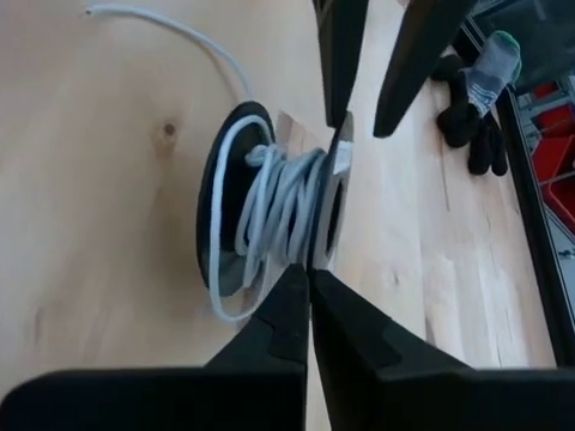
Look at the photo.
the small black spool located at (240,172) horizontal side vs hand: left
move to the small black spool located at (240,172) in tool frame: left: 2.0 cm, then up: 2.8 cm, then forward: 1.7 cm
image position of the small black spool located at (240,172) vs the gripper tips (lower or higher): higher
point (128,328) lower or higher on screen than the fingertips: lower
